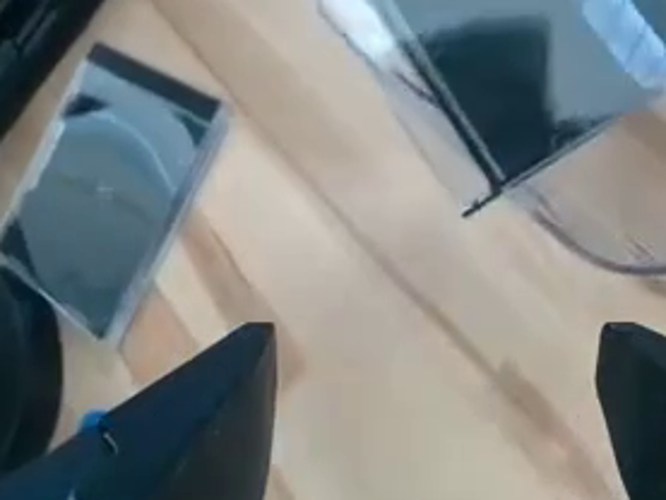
### Is it the spot at 73,183 or the spot at 650,301 that's farther from the camera?
spot at 73,183

### Tell me which of the spot at 15,99 and the spot at 378,104 sits nearer to the lens.
spot at 378,104

### Let me know whether the spot at 373,128 is farther from the camera than 0.2 metres. Reply YES or NO.
YES

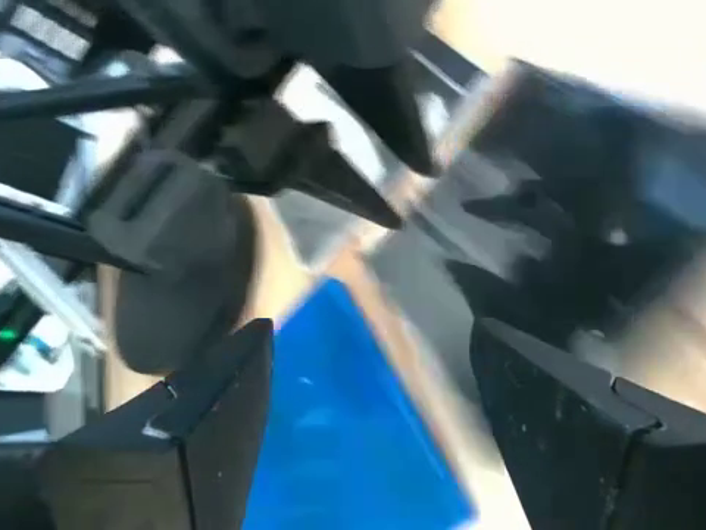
### Is it the spot at 692,342 or the spot at 337,259 that's farther from the camera?
spot at 337,259

### Tell me which of the spot at 358,87 and the spot at 703,351 sits nearer to the lens.
spot at 703,351

### Let me know whether the spot at 149,100 is farther from the camera than 0.7 metres. Reply YES or NO.
NO

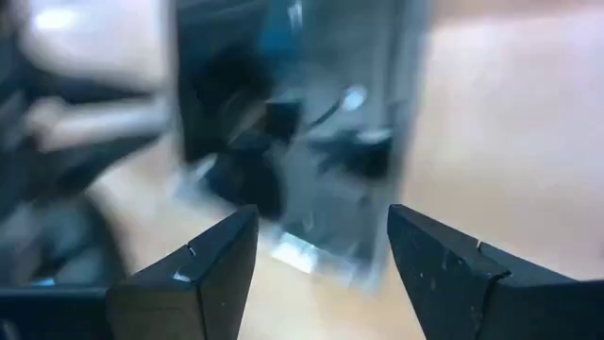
### Is it the spot at 315,321 or the spot at 498,130 that's farther from the camera?
spot at 315,321

### Tell me which of the spot at 100,20 and the spot at 240,304 sits nearer to the lens.
spot at 240,304

### Let me know whether the spot at 475,172 is farther from the camera than 0.06 metres. Reply YES or NO.
YES

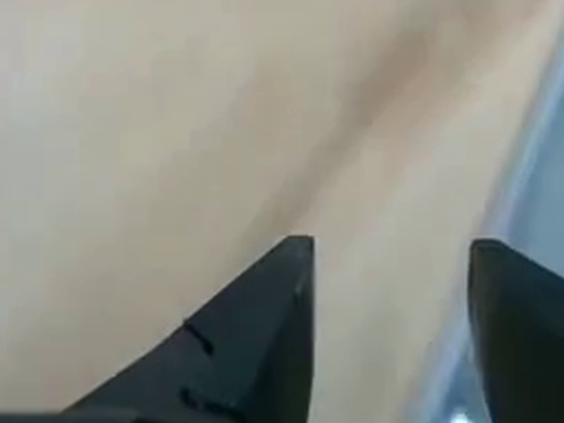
### Is it the spot at 382,351 or the spot at 366,34 that's farther from the camera?
spot at 366,34

### Tell me which of the spot at 410,421 and the spot at 254,47 sits nearer to the lens.
spot at 410,421

### Let me know whether the spot at 34,373 is farther from the camera than 0.3 metres. Reply YES or NO.
NO

